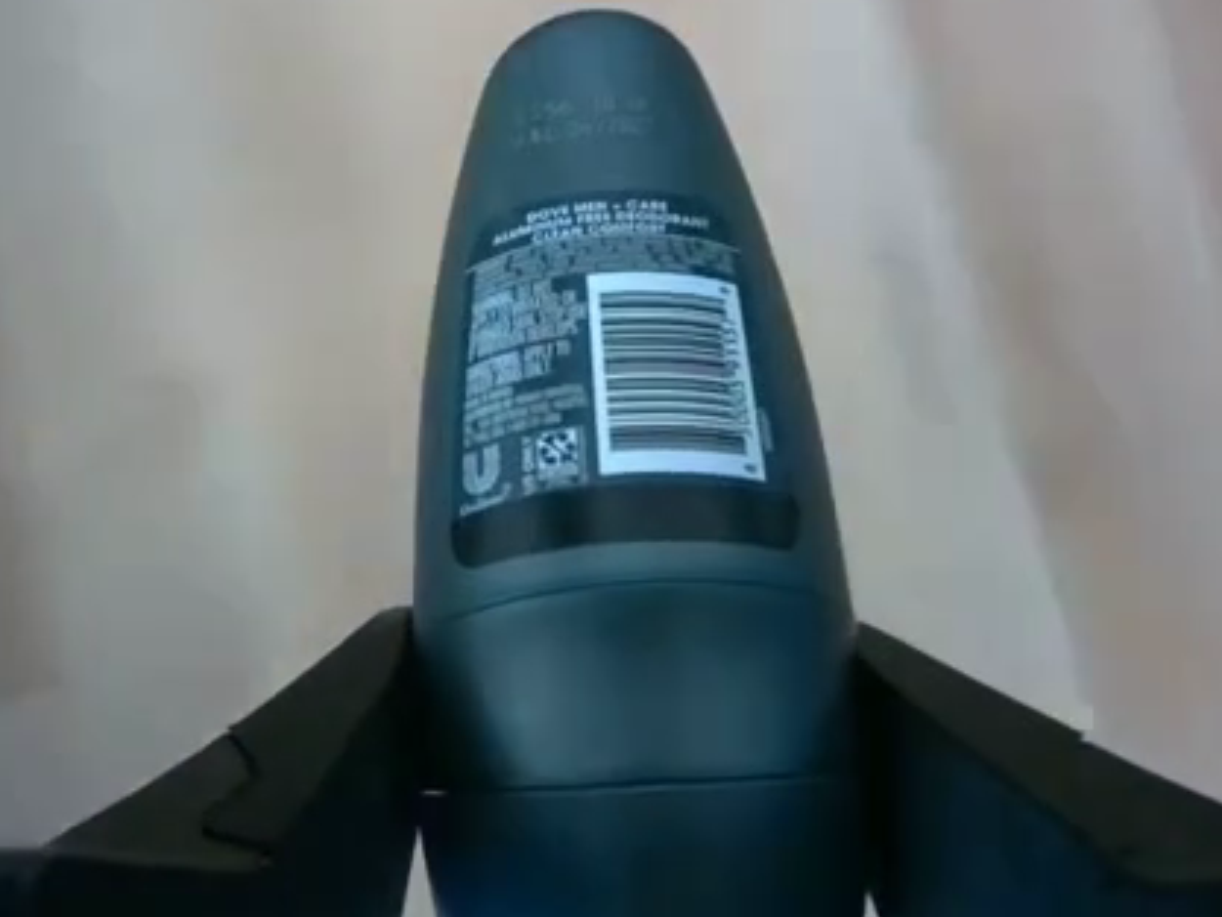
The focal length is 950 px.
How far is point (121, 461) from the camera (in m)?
0.166
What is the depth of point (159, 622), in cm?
16.4
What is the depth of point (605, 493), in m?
0.084
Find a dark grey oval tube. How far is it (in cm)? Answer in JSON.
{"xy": [631, 590], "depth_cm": 8.1}
